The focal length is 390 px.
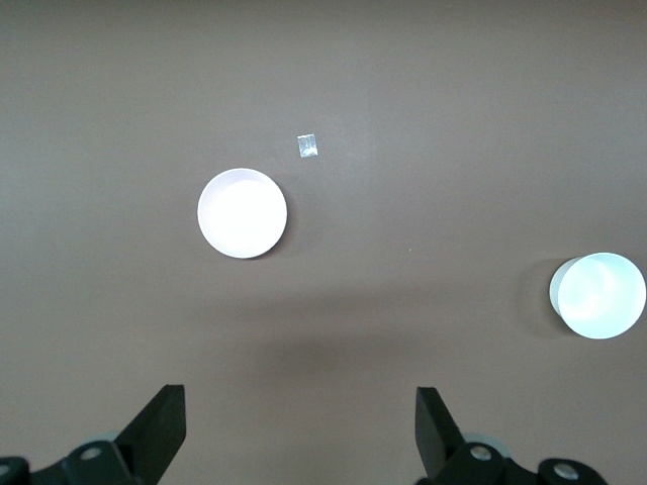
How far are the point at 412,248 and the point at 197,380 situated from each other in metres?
0.379

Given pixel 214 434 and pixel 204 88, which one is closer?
pixel 204 88

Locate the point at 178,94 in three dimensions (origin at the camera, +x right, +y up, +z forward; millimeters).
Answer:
(-209, 215, 549)

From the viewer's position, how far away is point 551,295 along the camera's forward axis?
1.855 feet

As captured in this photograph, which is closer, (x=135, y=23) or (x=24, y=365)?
(x=135, y=23)

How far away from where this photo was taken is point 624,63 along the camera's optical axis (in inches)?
21.19

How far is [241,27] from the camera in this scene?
539 millimetres

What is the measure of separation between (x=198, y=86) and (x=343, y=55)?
0.207m

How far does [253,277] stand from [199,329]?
0.376ft

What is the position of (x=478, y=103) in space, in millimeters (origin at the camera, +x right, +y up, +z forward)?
(213, 201, 546)

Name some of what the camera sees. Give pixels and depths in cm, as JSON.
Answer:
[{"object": "pink bowl", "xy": [243, 212], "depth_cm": 56.1}, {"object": "white bowl", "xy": [598, 294], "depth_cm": 56.3}]

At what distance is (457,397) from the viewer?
59.0 cm

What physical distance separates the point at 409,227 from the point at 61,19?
568mm

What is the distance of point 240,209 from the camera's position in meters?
0.560

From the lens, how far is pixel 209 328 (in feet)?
1.917

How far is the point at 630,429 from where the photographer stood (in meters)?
0.593

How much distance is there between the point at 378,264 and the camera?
571 mm

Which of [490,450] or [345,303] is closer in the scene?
[490,450]
